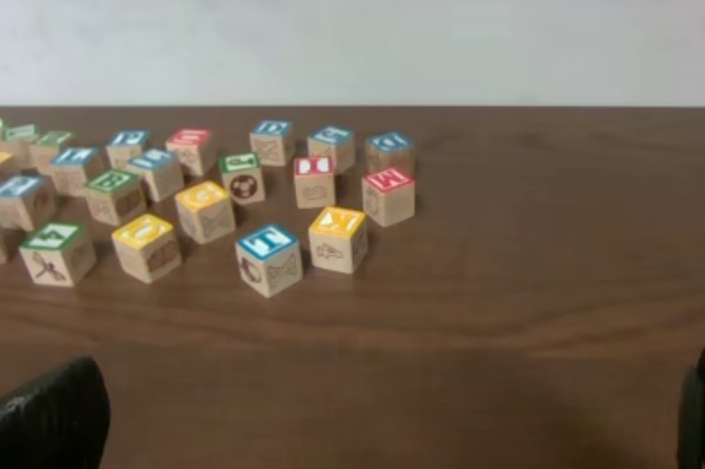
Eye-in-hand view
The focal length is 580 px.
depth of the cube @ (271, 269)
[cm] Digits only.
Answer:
35.3
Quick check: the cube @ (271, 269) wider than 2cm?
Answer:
Yes.
